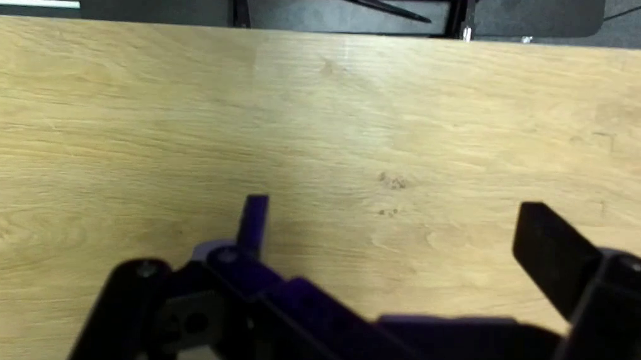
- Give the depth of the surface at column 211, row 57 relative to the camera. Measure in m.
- 0.365 m
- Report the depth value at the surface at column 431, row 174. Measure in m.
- 0.406 m
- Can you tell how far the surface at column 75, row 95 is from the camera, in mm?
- 356 mm
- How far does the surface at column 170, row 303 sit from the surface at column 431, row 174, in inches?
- 12.9 in
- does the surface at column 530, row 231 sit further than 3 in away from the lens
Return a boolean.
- True
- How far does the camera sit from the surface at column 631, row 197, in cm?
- 43.3 cm
